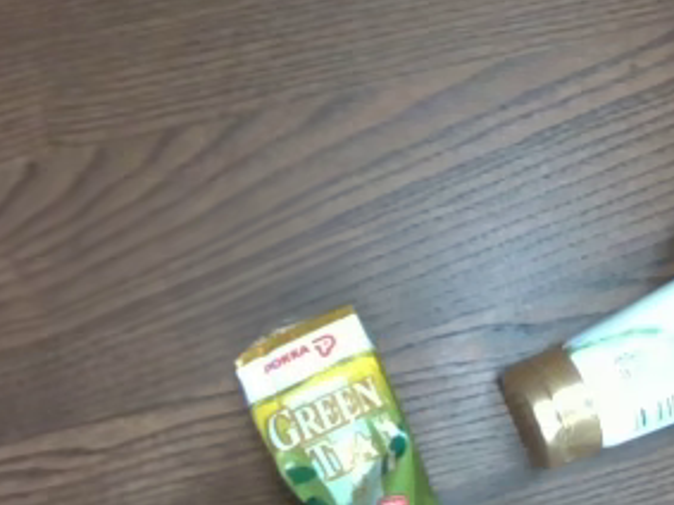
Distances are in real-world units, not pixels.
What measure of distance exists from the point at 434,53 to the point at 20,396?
24.2 cm

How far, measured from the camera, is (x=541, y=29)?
38.0cm

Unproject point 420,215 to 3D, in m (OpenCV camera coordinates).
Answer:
(0.040, -0.017, 0.365)

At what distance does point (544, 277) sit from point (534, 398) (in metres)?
0.069

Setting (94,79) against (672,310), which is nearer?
(672,310)

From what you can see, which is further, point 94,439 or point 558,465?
point 94,439

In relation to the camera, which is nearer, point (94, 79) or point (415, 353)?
point (415, 353)

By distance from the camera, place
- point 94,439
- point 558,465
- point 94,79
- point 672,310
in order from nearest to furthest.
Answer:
point 672,310, point 558,465, point 94,439, point 94,79

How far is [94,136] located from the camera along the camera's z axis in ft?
1.268

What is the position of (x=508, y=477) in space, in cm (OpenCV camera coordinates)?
(7.7, 10.1, 33.6)

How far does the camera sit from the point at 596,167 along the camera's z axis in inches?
14.28

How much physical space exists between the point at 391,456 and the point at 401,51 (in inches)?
7.72

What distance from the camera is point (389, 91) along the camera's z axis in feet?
1.246

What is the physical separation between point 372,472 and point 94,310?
0.149 meters

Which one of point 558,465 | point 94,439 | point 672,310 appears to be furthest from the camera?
point 94,439

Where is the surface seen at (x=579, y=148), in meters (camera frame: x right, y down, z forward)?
(0.118, -0.051, 0.366)

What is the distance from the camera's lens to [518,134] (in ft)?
1.213

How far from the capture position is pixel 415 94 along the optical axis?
379 mm

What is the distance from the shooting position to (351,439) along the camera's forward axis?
30.2cm

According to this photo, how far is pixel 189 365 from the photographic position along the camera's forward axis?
1.181ft

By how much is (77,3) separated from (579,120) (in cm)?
24.2

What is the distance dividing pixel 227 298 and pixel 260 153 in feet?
0.227

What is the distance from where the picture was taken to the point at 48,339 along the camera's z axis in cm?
36.8
